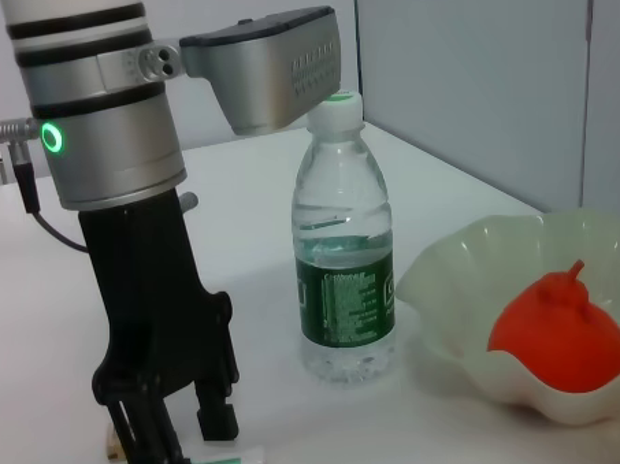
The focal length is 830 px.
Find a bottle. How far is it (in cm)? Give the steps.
Location: (342, 248)
Endpoints: (293, 239), (392, 235)
Apparent size = sqrt((392 - 293)**2 + (239 - 235)**2) = 99 px
Physical size ~ 5.8 cm
Distance from the camera = focal length * physical size / apparent size = 830 * 5.8 / 99 = 48.6 cm
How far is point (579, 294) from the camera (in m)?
0.481
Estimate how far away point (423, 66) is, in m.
0.892
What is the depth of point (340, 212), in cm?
47.8
